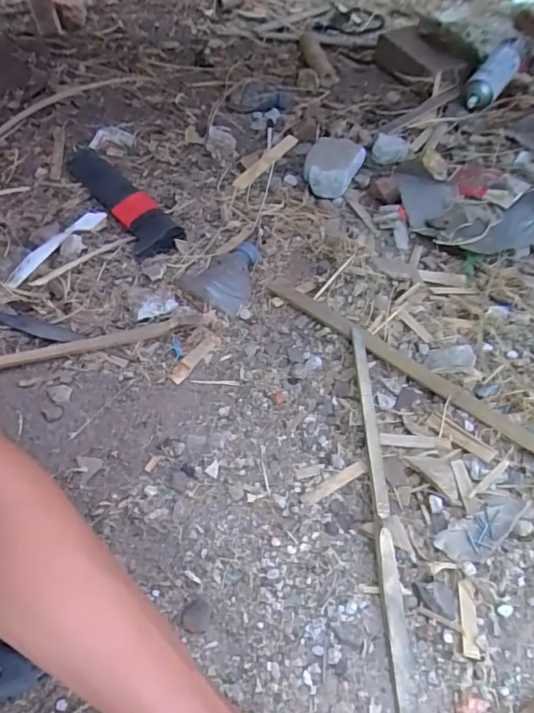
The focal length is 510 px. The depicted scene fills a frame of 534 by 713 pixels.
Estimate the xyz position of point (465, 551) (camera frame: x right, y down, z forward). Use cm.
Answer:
(17.9, 17.5, 45.6)

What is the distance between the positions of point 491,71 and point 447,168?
0.907 ft

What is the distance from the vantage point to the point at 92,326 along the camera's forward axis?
62.4 cm

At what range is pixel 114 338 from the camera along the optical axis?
0.608 m

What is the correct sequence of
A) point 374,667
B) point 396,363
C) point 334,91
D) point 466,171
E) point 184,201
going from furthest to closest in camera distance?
point 334,91 > point 466,171 > point 184,201 > point 396,363 > point 374,667

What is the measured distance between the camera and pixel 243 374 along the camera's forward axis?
597 millimetres

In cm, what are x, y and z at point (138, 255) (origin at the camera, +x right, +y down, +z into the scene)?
(-17.5, -13.8, 70.3)

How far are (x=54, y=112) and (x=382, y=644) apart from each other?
39.04 inches

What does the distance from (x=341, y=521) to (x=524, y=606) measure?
0.168m

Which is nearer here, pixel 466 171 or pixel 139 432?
pixel 139 432

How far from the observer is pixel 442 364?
22.95 inches

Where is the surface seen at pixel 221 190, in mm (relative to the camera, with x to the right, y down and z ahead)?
(-74, -268, 831)

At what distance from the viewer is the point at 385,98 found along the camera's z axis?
1019 mm

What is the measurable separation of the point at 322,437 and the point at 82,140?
0.689 meters

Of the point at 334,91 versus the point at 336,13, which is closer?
the point at 334,91

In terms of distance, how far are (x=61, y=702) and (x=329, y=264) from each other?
0.552 meters

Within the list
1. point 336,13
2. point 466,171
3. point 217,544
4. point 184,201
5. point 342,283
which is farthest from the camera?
point 336,13

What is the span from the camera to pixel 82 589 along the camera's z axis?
30.8 centimetres

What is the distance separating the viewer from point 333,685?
1.310ft

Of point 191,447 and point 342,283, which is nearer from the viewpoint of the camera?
point 191,447

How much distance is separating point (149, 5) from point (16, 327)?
39.14 inches

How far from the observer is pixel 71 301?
2.093ft

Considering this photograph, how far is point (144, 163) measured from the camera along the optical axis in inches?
34.51
